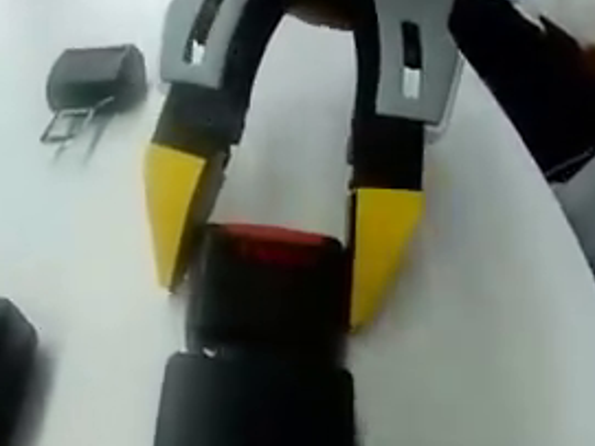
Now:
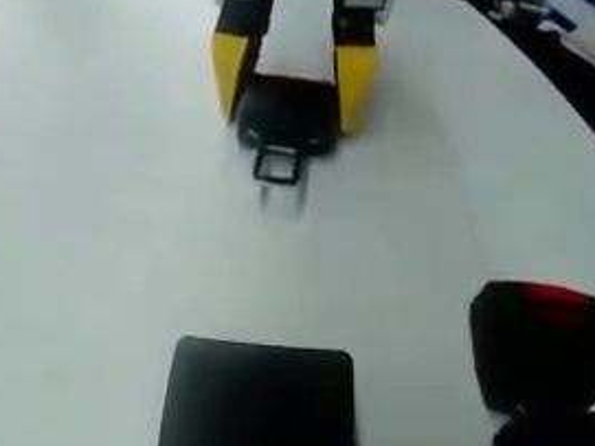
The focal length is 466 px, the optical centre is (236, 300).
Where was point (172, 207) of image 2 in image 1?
out of view
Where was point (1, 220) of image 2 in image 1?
out of view
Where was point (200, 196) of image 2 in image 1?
[3, 165]
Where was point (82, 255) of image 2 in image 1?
out of view
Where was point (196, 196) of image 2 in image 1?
out of view
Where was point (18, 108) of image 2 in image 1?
out of view
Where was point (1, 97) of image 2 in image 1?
out of view
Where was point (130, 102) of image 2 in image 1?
out of view
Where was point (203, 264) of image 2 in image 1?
out of view
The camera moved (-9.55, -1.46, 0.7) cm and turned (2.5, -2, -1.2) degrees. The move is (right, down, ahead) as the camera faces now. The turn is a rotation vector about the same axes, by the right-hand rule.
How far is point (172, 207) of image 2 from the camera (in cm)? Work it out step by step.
Same point in image 1: out of view, so can't triangulate
Depth ≈ 20.8 cm
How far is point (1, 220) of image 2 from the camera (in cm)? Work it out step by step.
Same point in image 1: out of view, so can't triangulate
Depth ≈ 20.4 cm
